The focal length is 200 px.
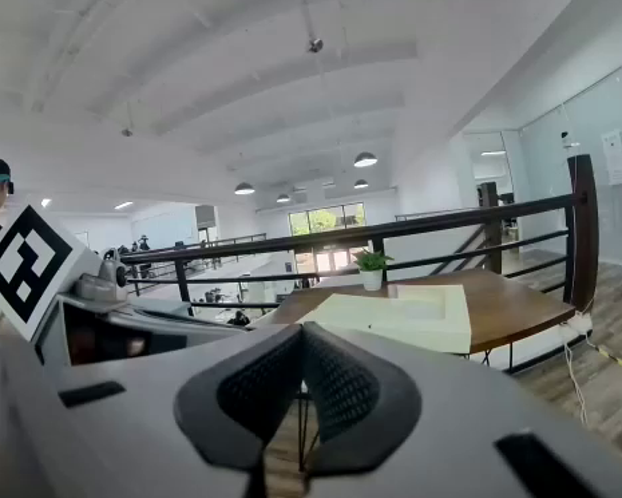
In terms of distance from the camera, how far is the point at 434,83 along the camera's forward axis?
2285 mm

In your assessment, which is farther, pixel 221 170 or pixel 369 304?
pixel 221 170

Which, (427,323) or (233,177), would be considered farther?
(233,177)

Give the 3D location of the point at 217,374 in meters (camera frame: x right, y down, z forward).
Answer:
(-0.031, 0.043, 0.061)

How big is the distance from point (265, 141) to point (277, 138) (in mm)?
311

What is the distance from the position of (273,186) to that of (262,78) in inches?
139.69

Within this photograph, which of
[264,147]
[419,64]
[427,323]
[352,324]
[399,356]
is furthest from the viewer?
[264,147]

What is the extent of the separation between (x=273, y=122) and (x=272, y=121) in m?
0.06

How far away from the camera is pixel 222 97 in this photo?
9.472 ft

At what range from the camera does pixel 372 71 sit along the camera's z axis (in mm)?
2725

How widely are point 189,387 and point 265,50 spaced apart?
359.6cm

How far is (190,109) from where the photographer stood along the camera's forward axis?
294.4 centimetres

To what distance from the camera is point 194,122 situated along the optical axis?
11.004 ft

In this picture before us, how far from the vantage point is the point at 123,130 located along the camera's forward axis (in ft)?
6.85

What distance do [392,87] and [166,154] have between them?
523.8 cm

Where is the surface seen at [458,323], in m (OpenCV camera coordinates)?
(0.349, 0.184, 0.419)

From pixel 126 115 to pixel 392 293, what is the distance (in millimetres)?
4335

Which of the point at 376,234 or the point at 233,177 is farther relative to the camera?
the point at 233,177

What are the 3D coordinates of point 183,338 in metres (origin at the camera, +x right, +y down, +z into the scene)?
(-0.078, 0.057, 0.110)

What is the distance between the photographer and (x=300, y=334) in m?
0.10

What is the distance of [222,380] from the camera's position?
2.28 inches

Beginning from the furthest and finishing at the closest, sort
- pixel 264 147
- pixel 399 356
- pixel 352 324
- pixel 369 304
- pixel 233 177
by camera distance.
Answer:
pixel 233 177
pixel 264 147
pixel 369 304
pixel 352 324
pixel 399 356

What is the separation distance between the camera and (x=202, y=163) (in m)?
4.75
